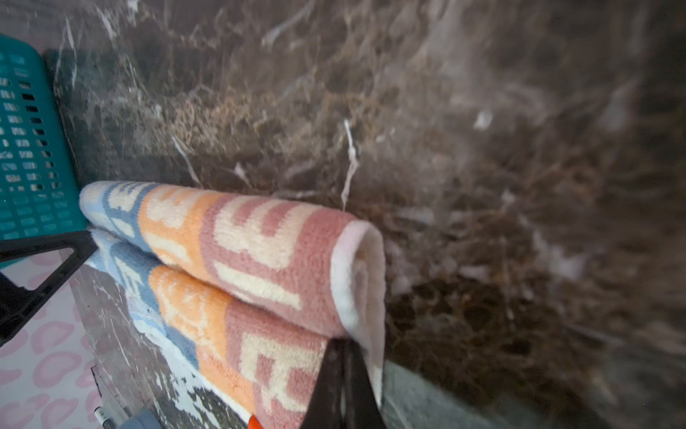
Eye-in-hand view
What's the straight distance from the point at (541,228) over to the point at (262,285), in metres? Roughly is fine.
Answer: ~0.09 m
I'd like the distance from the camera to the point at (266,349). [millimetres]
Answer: Looks like 103 mm.
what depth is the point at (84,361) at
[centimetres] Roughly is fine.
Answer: Its depth is about 58 cm.
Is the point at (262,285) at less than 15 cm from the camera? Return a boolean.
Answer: true
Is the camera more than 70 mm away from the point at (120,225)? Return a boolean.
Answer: true
